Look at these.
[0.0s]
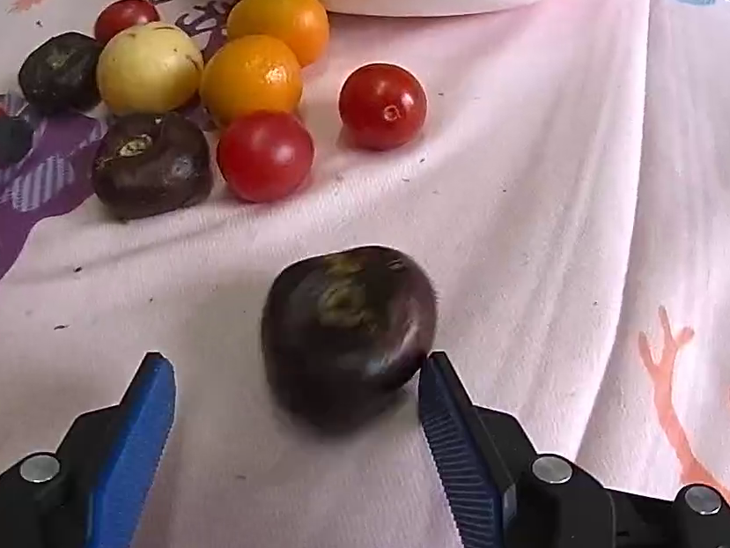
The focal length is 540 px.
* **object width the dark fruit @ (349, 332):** 4.1 cm
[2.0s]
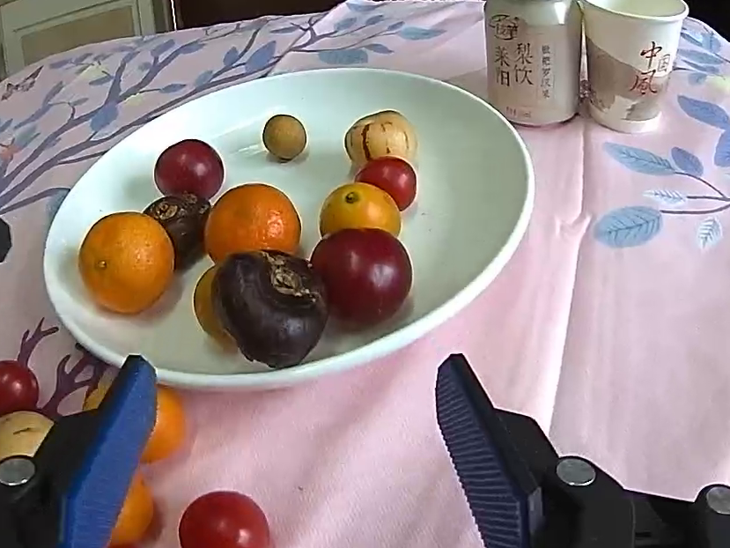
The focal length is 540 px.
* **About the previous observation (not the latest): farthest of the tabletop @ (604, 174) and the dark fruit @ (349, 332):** the tabletop
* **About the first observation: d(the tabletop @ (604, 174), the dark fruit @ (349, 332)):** 11.4 cm
